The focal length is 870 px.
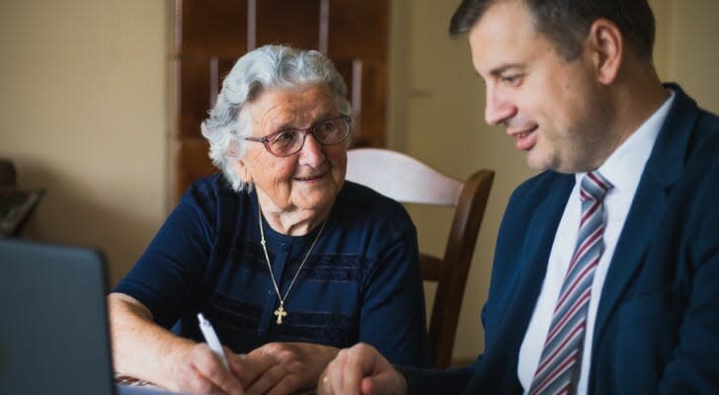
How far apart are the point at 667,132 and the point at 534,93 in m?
0.18

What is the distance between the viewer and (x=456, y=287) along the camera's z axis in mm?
1915

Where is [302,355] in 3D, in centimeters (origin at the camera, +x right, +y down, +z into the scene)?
(-9, 24, 133)

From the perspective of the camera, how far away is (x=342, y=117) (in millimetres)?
1819

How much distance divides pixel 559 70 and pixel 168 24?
239cm

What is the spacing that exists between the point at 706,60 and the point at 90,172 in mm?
2571

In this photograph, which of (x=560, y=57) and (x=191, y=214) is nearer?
(x=560, y=57)

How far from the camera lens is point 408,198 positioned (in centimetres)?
214

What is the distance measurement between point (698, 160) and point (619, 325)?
23cm

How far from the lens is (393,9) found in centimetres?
357

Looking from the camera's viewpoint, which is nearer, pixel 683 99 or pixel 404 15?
pixel 683 99

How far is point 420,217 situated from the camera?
378 centimetres

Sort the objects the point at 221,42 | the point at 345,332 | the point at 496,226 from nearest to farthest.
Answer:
the point at 345,332, the point at 221,42, the point at 496,226

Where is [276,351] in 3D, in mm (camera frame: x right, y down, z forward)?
(-125, 231, 1309)

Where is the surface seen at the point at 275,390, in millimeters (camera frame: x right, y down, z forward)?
(-120, 275, 1240)

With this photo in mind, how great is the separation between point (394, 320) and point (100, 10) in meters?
2.10

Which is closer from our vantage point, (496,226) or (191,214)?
(191,214)

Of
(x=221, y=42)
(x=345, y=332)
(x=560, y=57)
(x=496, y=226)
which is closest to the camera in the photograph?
(x=560, y=57)

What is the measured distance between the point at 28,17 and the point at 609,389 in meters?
2.75

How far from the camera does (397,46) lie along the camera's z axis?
363cm

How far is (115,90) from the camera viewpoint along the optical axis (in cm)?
330

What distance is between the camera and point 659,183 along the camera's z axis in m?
1.12

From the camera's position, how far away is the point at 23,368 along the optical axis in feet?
2.69
